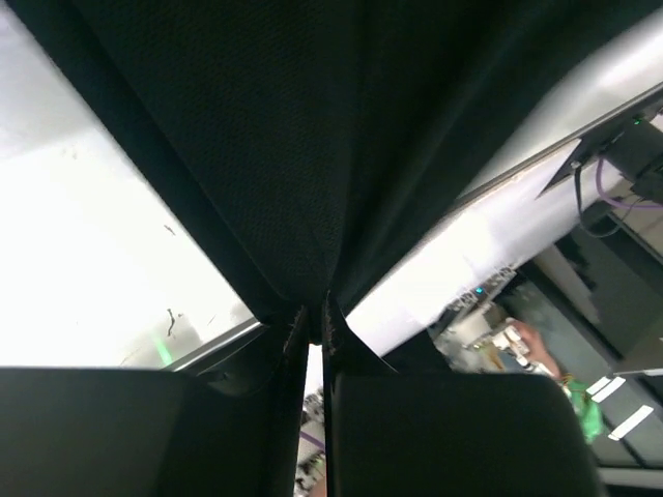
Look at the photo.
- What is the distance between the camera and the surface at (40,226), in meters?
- About 0.168 meters.
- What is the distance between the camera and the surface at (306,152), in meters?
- About 0.166 meters.
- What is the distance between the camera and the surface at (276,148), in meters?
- About 0.158 meters.
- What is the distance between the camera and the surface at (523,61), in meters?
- About 0.255 meters.
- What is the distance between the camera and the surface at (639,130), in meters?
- About 0.505 meters.
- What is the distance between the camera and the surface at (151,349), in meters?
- About 0.307 meters.
